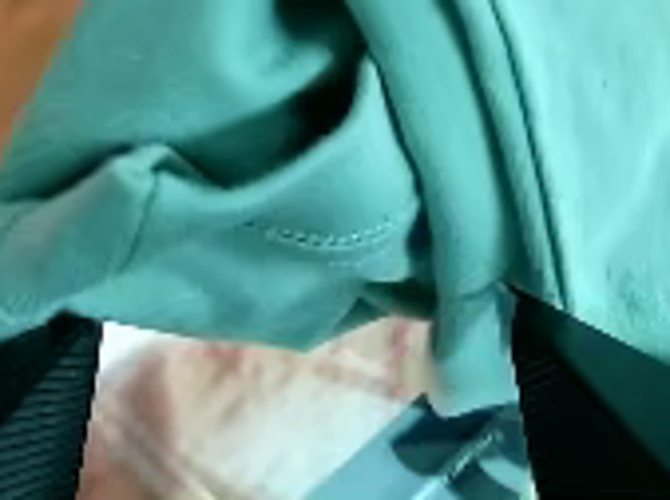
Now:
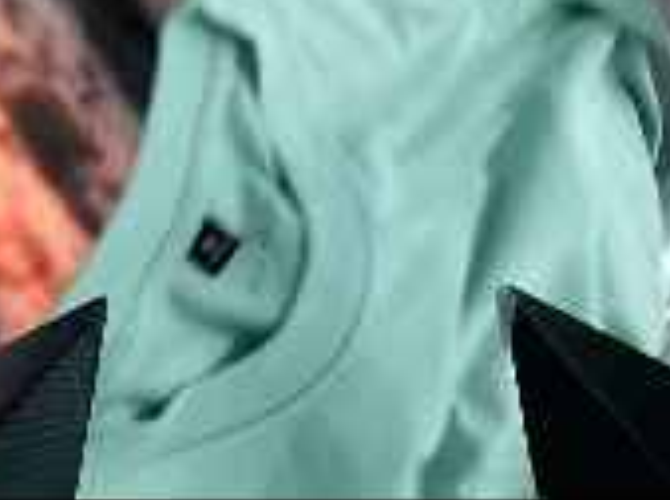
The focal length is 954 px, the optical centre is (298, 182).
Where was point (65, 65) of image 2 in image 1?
out of view
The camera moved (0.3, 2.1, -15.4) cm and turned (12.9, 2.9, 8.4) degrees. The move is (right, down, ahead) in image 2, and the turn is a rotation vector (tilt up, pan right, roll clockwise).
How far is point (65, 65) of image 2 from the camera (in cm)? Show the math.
In image 1: out of view, so can't triangulate
Estimated depth ≈ 27.6 cm
